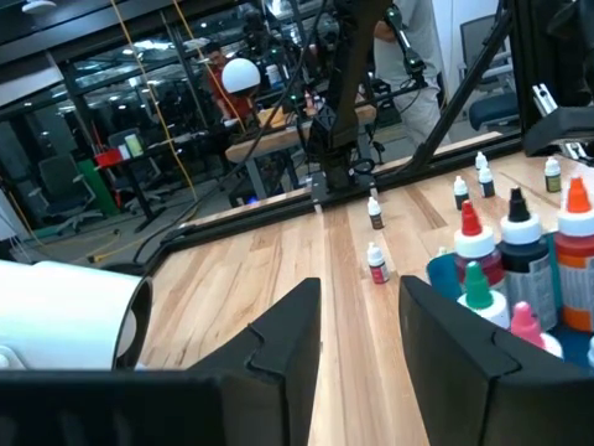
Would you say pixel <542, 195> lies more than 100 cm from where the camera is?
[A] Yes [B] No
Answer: [B] No
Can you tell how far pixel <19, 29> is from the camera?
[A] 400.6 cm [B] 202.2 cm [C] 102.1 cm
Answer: [A] 400.6 cm
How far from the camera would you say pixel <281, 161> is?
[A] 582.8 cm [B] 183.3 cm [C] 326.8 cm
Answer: [B] 183.3 cm
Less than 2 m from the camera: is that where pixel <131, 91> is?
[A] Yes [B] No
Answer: [B] No
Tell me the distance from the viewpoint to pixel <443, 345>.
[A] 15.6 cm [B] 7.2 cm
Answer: [B] 7.2 cm
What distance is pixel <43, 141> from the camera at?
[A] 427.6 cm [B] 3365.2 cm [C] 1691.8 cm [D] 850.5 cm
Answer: [A] 427.6 cm
